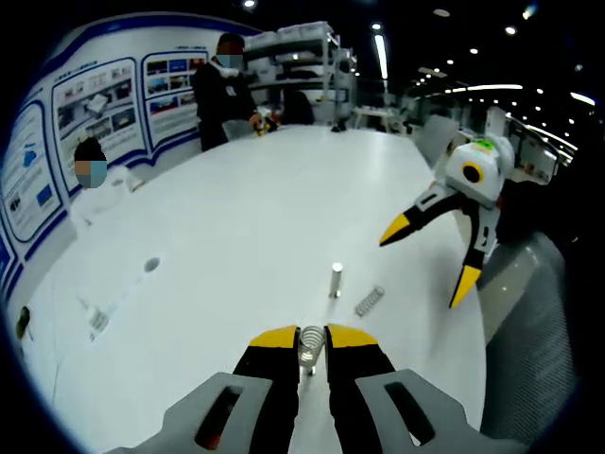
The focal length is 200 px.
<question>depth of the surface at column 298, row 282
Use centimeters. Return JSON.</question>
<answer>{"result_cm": 29.1}</answer>
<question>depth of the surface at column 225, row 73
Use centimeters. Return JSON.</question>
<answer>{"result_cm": 100.7}</answer>
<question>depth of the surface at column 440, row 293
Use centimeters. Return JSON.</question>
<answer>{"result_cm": 25.7}</answer>
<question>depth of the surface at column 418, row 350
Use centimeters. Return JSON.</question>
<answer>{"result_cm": 19.2}</answer>
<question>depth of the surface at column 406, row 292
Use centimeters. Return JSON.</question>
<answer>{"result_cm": 26.7}</answer>
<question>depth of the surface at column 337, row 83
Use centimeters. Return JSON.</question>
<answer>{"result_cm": 233.9}</answer>
